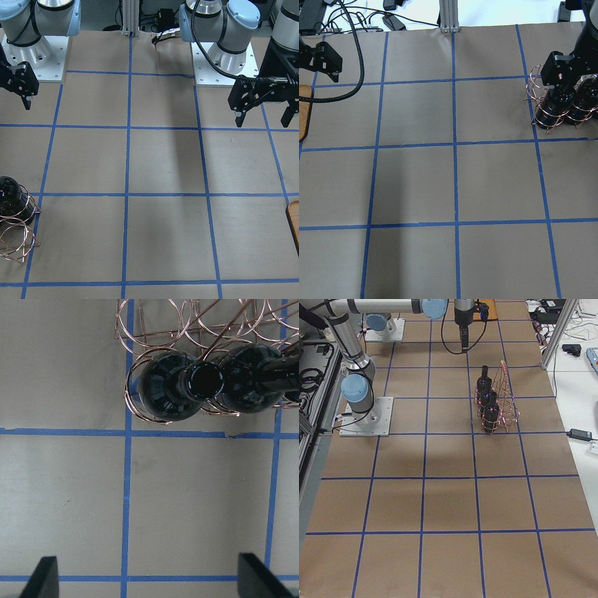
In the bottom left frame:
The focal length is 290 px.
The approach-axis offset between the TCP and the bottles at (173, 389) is 11 centimetres.
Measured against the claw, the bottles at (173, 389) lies right.
